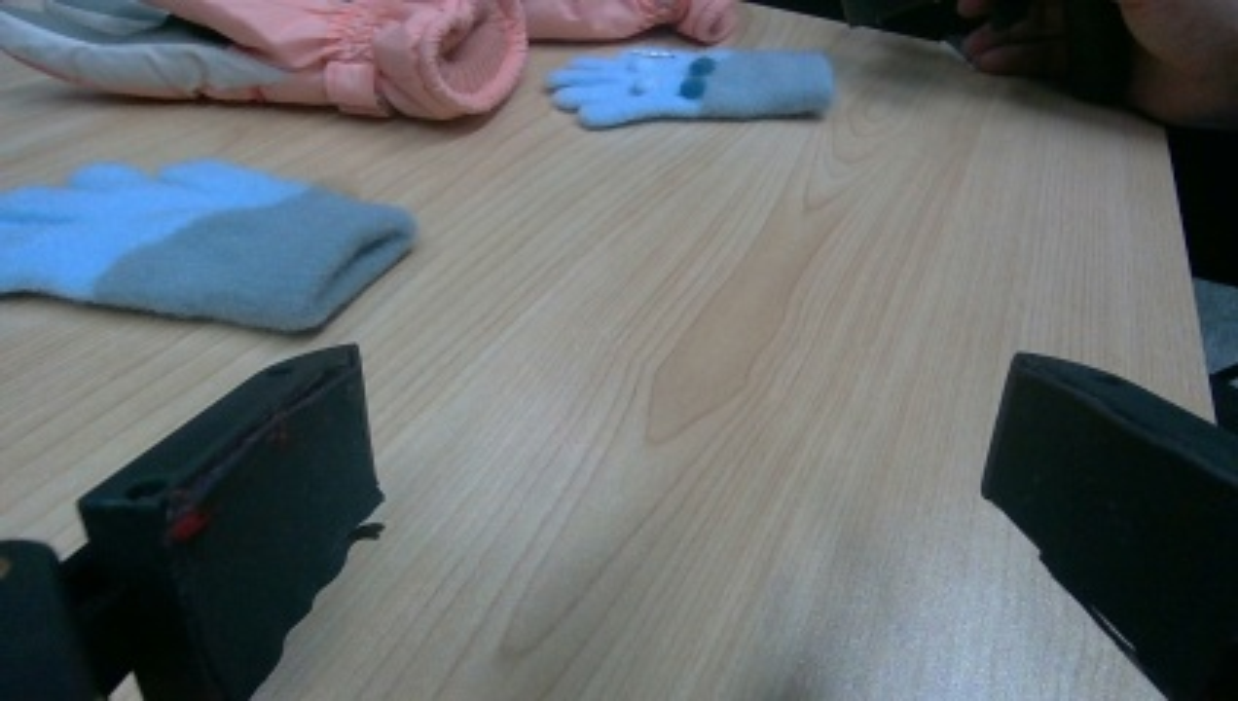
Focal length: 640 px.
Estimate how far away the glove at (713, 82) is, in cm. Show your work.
Physical span ≈ 12.7 cm
Endpoints: (553, 92), (830, 76)
Apparent span = √((830 - 553)² + (92 - 76)²) = 277 px
Distance from the camera = focal length · physical span / apparent span = 640 · 12.7 / 277 = 29.3 cm
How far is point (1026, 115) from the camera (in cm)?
31.7
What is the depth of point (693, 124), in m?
0.29
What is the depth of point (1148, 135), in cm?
30.4
